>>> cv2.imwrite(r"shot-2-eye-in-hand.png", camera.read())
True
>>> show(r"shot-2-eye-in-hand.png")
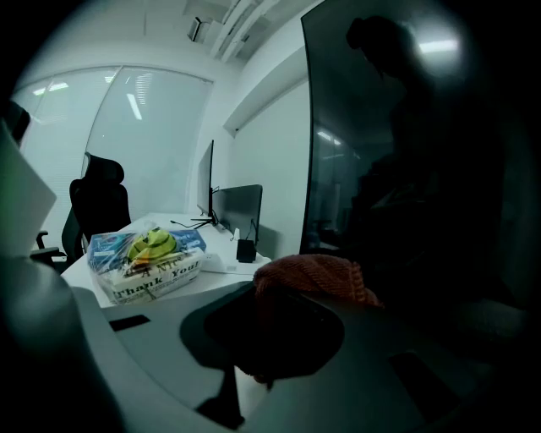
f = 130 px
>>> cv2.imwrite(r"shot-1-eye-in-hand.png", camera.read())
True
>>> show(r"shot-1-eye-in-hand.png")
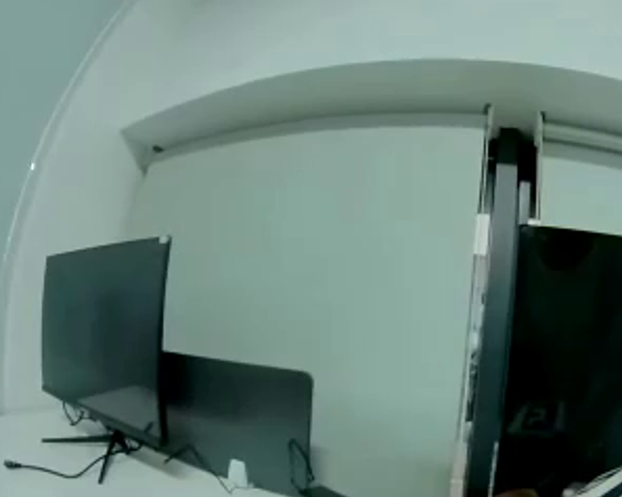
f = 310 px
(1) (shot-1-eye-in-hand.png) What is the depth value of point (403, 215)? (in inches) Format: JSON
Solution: {"result_in": 31.5}
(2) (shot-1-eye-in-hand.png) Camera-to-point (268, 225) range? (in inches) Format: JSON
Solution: {"result_in": 38.3}
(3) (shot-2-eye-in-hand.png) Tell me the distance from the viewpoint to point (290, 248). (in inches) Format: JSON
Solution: {"result_in": 23.7}
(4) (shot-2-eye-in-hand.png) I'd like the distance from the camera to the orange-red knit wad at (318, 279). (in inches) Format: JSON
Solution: {"result_in": 3.3}
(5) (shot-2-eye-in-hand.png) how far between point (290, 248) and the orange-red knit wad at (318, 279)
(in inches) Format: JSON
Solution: {"result_in": 20.9}
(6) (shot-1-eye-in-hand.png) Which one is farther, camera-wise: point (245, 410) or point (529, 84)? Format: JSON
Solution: {"result": "point (529, 84)"}
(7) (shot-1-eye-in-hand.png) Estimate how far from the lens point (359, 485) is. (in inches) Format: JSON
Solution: {"result_in": 24.5}
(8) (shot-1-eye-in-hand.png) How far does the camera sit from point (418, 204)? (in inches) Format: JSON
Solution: {"result_in": 31.2}
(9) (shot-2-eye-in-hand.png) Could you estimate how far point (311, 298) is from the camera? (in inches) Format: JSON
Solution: {"result_in": 2.8}
